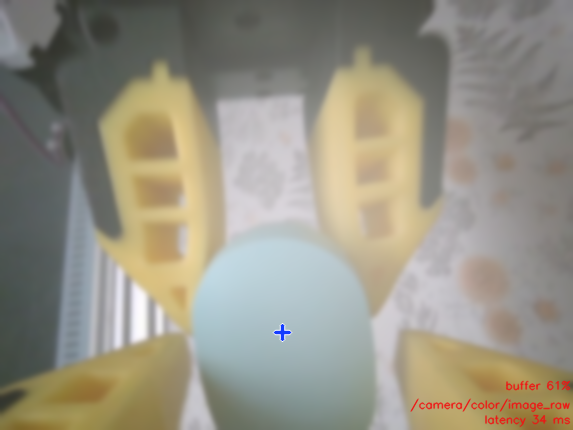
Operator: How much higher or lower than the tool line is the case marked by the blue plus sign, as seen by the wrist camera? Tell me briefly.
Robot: Move 0.018 meters up.
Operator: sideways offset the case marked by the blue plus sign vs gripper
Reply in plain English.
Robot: 0.003 meters to the left to line up with the case marked by the blue plus sign.
